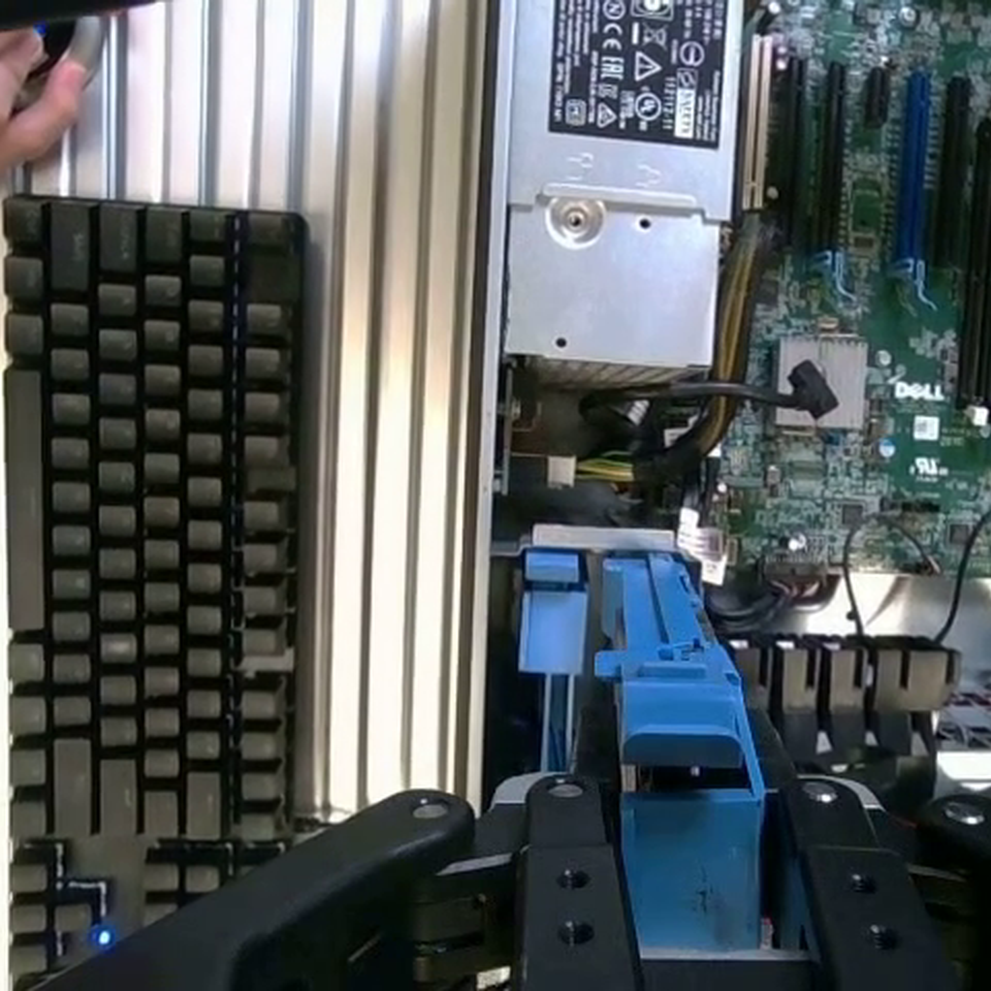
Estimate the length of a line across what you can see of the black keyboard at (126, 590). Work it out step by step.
Real span ≈ 12.3 cm
Edges: (9, 590), (294, 590)
Span in the image = 294 - 9 = 285 px
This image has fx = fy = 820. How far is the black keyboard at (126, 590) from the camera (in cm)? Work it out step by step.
Distance from the camera = focal length · real span / span in the image = 820 · 12.3 / 285 = 35.4 cm
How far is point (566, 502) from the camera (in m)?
0.334
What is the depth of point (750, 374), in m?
0.399
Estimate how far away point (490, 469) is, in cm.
23.7
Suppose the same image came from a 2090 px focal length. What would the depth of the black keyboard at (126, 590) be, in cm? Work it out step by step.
Distance from the camera = focal length · real span / span in the image = 2090 · 12.3 / 285 = 90.2 cm
